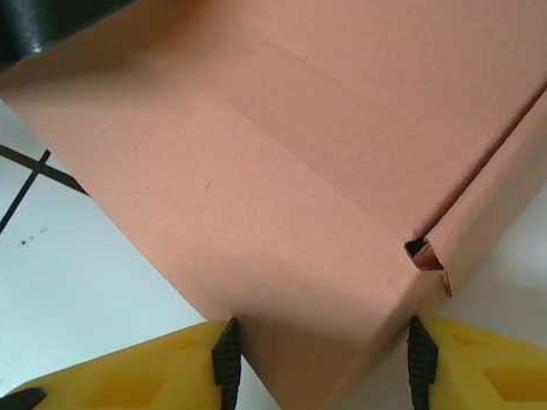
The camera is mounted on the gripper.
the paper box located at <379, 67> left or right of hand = right
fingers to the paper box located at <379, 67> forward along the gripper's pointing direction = 3cm
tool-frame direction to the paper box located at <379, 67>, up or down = up
